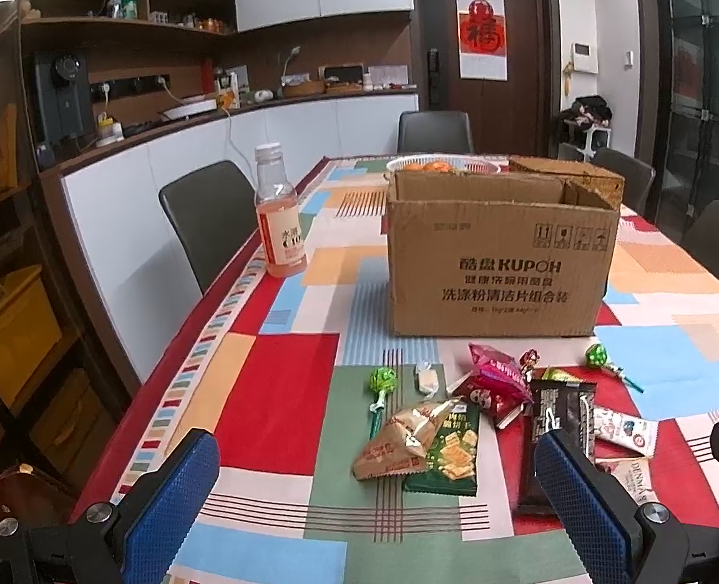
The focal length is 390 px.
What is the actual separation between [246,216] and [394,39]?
1.722 m

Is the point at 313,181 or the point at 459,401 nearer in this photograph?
the point at 459,401

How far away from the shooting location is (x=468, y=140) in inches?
70.72

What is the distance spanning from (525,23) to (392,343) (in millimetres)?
2702

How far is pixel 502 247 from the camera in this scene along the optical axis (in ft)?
1.108

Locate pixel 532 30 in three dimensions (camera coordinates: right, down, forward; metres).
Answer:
(1.146, -1.836, 1.991)

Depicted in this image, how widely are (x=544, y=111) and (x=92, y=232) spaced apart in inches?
103.73

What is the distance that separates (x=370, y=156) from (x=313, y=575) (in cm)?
133.1

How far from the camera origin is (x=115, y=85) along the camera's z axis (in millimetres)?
1254

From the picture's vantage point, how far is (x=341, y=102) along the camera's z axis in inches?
78.38

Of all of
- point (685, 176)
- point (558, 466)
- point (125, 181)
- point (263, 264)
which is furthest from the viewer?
point (685, 176)

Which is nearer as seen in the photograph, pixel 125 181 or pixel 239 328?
pixel 239 328

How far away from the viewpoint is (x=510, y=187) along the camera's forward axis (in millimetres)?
443

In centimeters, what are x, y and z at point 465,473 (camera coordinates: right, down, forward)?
(7.7, 13.1, 24.8)

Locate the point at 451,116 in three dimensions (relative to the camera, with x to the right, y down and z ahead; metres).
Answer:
(0.462, -0.912, 1.800)

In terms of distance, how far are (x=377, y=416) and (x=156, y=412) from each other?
22.2cm

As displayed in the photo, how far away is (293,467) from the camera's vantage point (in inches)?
10.94

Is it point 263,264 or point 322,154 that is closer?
point 263,264

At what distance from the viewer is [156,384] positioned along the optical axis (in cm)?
37.0

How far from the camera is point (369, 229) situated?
0.691 metres

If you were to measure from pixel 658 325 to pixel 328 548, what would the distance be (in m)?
0.458

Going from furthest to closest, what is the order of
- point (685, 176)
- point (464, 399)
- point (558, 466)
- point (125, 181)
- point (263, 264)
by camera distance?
1. point (685, 176)
2. point (125, 181)
3. point (263, 264)
4. point (464, 399)
5. point (558, 466)

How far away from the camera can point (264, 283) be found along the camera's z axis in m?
0.549
